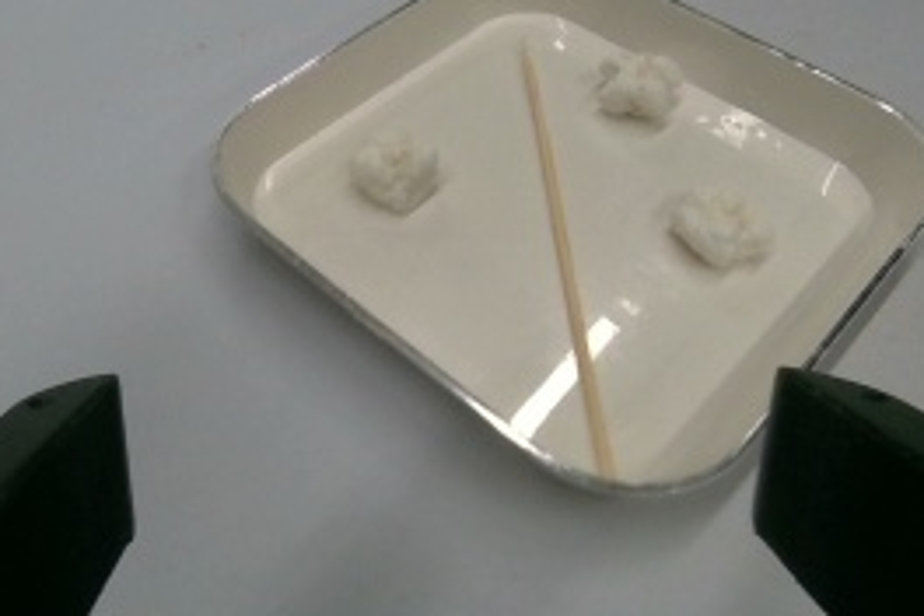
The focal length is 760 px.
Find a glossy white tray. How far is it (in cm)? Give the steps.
Location: (442, 274)
Edges: (387, 22), (813, 363)
Size in the image = √((813 − 387)² + (363 − 22)²) = 546 px
True size ≈ 15.1 cm
Distance from the camera = focal length × true size / size in the image = 760 × 15.1 / 546 = 21.0 cm
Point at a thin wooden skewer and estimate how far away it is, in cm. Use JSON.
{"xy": [530, 75], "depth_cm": 23.7}
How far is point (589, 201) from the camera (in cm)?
20.9
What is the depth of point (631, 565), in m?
0.16
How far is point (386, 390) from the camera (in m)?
0.18
